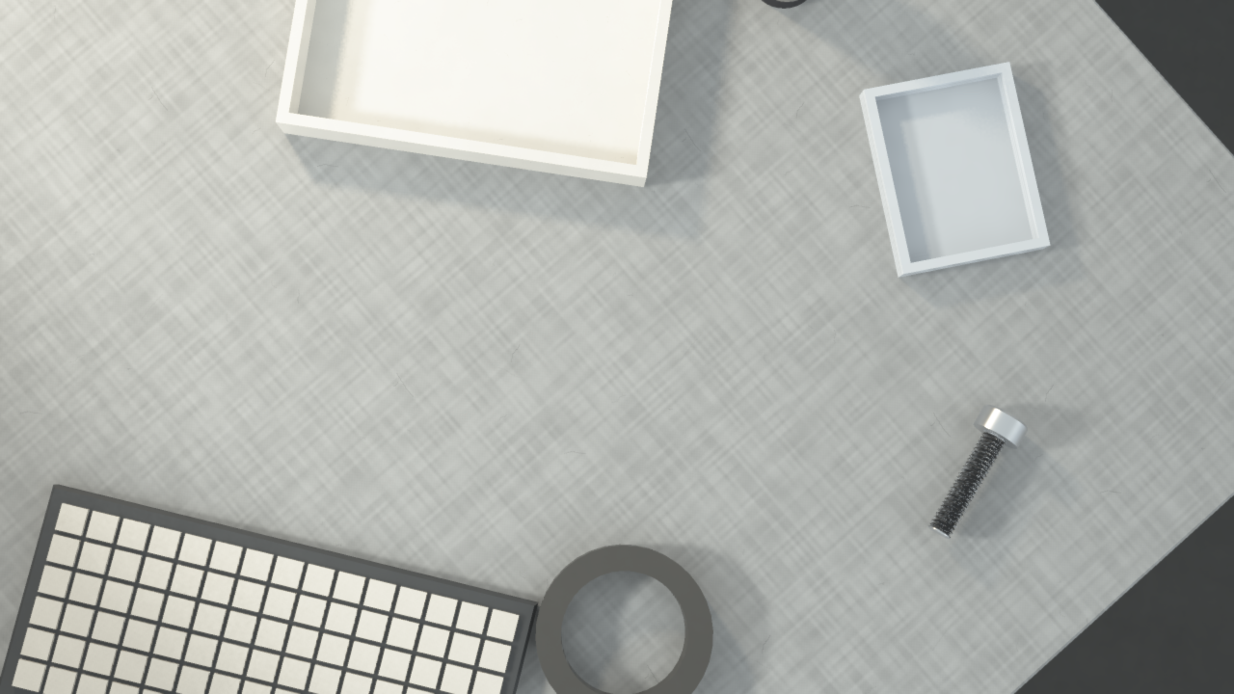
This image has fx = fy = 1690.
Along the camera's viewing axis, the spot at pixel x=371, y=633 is 101.2 centimetres out.
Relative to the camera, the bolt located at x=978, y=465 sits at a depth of 102.9 centimetres.
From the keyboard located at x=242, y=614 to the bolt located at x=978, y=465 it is 45.3 centimetres.
